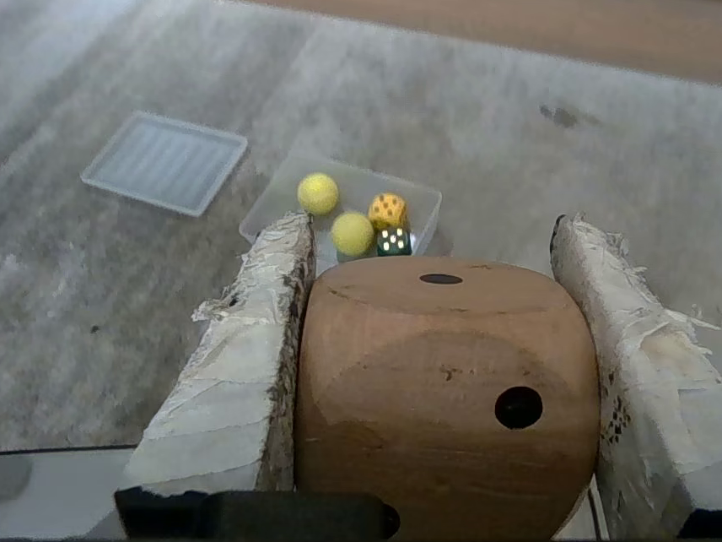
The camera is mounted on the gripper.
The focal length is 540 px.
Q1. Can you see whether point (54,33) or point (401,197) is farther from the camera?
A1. Point (54,33)

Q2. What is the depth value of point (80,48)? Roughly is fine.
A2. 1.25 m

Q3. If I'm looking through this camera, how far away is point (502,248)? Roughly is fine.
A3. 0.83 m

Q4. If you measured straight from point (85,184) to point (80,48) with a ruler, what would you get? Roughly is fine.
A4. 0.43 m

